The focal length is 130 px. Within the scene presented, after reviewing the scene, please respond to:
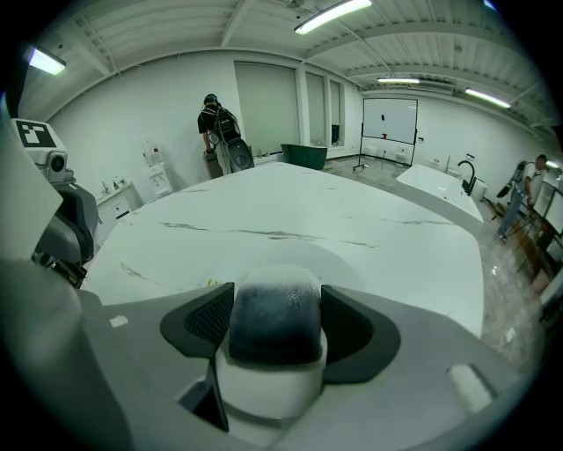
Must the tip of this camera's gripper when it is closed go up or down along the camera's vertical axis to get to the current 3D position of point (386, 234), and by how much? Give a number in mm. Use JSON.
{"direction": "up", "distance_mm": 33}

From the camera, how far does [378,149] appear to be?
3.883 m

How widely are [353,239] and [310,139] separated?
13.216 ft

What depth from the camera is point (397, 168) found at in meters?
3.075

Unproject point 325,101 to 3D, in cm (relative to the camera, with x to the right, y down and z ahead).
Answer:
(132.0, -348.0, 298.8)

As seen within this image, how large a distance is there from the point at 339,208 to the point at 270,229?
0.130 meters

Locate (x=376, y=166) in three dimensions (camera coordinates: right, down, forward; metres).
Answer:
(2.836, -1.579, 3.215)

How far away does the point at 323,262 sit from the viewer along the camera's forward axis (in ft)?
0.466

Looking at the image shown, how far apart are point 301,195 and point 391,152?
556.9cm

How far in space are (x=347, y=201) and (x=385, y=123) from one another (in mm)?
3376

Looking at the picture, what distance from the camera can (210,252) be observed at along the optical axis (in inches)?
6.74

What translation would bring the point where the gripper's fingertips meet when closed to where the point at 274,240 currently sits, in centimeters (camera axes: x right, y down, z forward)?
(0.0, -2.7, 7.4)

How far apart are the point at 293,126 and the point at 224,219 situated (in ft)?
12.174

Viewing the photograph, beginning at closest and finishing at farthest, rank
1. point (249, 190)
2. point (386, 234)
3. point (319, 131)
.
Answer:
1. point (386, 234)
2. point (249, 190)
3. point (319, 131)

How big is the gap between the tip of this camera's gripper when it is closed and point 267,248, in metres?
0.064

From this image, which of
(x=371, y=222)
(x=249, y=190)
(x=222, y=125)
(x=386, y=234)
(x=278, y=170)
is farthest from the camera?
(x=222, y=125)

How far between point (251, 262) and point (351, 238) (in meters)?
0.134

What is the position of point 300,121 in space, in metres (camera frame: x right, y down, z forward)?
(0.539, -2.586, 2.981)

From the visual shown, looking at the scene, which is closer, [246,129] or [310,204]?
[310,204]

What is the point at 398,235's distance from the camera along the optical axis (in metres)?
0.156

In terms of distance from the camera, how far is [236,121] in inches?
60.99

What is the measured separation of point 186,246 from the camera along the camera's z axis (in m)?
0.184

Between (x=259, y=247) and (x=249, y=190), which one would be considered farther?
(x=249, y=190)

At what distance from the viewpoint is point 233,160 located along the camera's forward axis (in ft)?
5.734

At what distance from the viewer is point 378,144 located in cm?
380.4

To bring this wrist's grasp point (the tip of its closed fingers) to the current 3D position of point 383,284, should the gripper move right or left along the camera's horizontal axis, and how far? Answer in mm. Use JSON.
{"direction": "right", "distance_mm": 112}

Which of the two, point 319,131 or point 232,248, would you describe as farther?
point 319,131
